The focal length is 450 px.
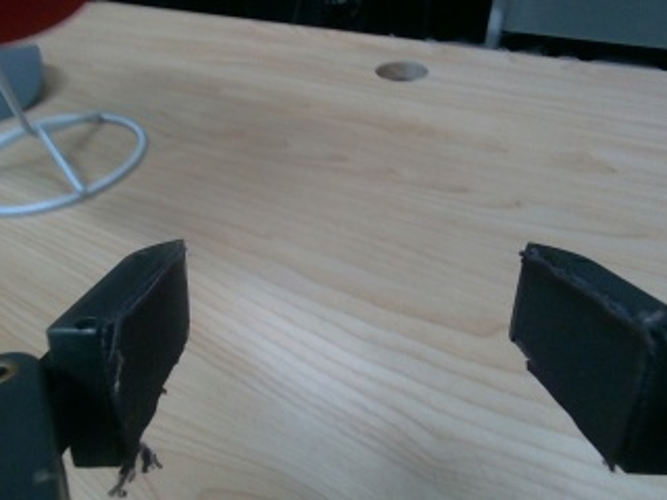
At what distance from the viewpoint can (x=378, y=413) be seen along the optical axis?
0.183 m

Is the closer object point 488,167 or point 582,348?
point 582,348

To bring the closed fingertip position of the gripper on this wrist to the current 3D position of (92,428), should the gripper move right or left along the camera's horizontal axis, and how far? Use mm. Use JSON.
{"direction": "left", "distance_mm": 38}

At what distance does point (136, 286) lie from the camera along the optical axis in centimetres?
7.4

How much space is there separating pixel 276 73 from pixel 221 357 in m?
0.325

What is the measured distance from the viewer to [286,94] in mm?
405

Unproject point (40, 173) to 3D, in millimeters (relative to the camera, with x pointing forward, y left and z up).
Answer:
(317, 214, 56)

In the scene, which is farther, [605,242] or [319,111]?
[319,111]

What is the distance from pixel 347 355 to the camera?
0.203m

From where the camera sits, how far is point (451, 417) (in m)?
0.181

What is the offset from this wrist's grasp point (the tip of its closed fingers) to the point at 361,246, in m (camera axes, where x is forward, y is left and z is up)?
(0.143, -0.014, 0.008)

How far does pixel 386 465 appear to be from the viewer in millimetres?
167

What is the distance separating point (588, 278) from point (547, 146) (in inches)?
11.12

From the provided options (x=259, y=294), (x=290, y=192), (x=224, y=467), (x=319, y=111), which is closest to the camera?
(x=224, y=467)

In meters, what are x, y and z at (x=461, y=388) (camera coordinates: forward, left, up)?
(0.191, -0.053, -0.057)

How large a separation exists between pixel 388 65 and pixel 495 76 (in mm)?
100

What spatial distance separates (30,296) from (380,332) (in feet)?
0.603

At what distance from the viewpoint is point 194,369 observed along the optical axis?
19.7 centimetres

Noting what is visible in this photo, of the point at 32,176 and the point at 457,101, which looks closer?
the point at 32,176

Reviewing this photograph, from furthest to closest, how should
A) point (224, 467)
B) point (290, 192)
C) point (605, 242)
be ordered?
1. point (290, 192)
2. point (605, 242)
3. point (224, 467)

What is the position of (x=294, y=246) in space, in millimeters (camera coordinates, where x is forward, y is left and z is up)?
(256, 22, 2)

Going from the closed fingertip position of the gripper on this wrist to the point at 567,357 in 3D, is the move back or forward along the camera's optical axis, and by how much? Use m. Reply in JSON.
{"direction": "back", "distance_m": 0.030}

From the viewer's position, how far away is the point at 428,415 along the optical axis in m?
0.182

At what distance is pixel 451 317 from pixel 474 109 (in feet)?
0.730

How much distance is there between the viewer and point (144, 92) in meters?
0.420

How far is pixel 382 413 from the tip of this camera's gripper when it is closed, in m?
0.093

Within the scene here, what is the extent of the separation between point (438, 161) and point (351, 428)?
20.3cm
